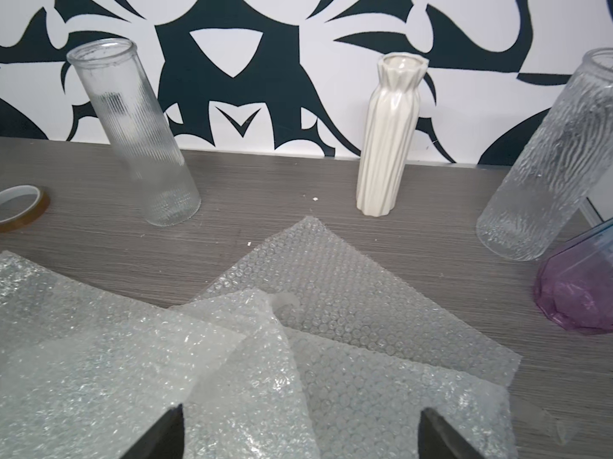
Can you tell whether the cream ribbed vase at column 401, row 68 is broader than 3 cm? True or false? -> True.
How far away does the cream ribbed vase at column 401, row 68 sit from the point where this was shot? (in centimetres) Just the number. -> 29.5
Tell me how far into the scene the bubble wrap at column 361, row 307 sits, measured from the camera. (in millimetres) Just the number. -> 323
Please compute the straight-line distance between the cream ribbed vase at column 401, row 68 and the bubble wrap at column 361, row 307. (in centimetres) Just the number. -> 23.9
